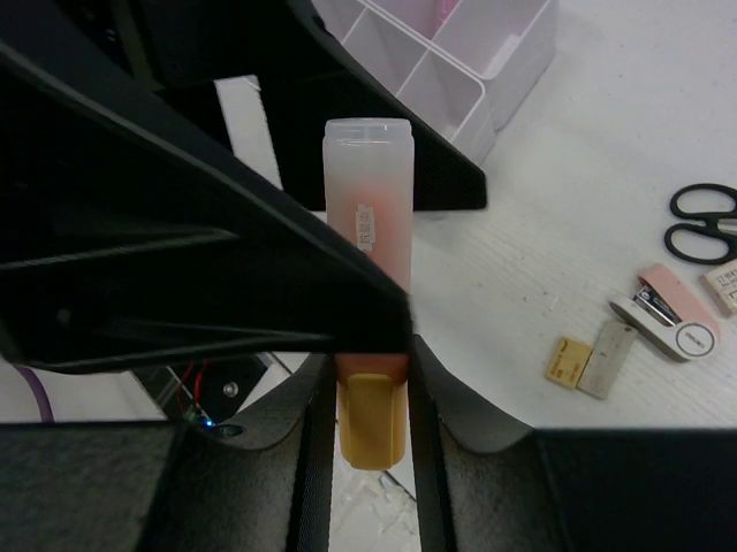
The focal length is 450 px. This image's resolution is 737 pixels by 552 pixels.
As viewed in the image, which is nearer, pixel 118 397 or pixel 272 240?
pixel 272 240

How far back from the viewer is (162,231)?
7.8cm

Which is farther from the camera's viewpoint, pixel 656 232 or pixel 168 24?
pixel 656 232

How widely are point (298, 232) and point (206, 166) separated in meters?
0.018

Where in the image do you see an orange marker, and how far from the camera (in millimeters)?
(369, 219), 118 millimeters

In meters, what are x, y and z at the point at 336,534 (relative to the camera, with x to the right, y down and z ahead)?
(-0.032, 0.199, 0.356)

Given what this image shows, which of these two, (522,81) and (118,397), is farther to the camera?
(118,397)

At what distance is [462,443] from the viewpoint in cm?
6.5

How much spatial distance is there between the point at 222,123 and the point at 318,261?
106mm

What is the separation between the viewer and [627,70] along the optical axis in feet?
1.187

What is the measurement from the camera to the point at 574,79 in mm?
376

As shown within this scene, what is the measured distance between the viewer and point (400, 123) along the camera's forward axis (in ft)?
0.381

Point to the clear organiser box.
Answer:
[461, 56]

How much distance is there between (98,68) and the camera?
7.5 cm

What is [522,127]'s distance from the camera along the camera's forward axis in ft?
1.258

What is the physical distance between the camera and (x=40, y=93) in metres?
0.067

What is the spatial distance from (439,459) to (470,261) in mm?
314

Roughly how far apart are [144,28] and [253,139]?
38.6cm

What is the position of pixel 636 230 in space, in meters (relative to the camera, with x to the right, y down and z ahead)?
(0.191, -0.039, 0.333)
